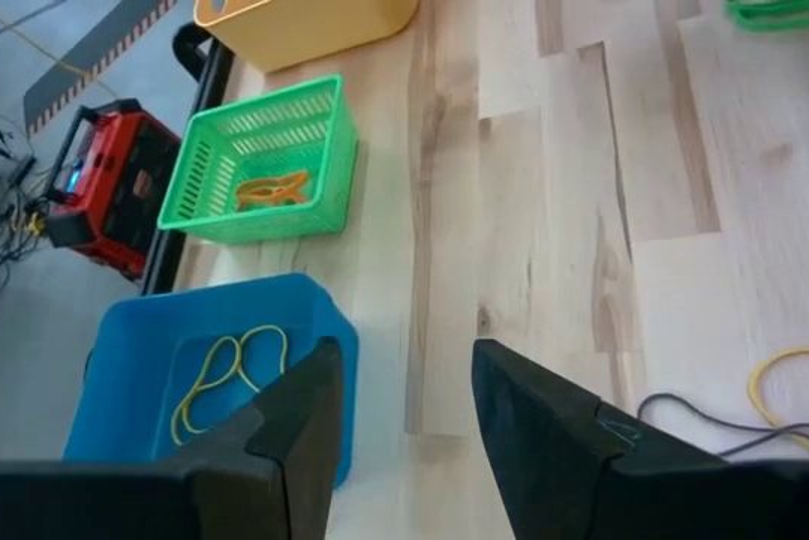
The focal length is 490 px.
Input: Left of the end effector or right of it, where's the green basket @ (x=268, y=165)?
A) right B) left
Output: B) left
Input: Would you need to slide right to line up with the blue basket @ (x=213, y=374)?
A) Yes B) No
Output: B) No
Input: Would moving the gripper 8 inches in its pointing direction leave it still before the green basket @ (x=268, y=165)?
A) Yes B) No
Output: A) Yes
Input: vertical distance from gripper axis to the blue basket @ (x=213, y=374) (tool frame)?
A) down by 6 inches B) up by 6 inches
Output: A) down by 6 inches
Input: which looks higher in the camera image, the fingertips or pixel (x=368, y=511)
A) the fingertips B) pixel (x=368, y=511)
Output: A) the fingertips
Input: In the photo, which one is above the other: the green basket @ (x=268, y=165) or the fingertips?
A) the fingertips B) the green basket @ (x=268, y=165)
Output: B) the green basket @ (x=268, y=165)
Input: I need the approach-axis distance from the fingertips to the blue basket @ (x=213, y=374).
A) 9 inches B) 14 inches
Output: A) 9 inches
